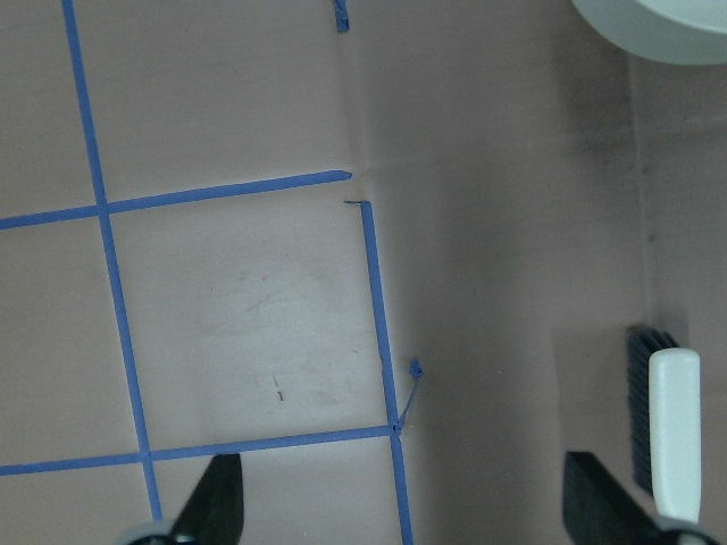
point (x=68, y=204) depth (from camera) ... 0.485 m
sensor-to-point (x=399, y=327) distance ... 0.481 m
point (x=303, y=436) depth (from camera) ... 0.496 m
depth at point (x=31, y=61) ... 0.474 m
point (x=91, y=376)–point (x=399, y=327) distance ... 0.296 m
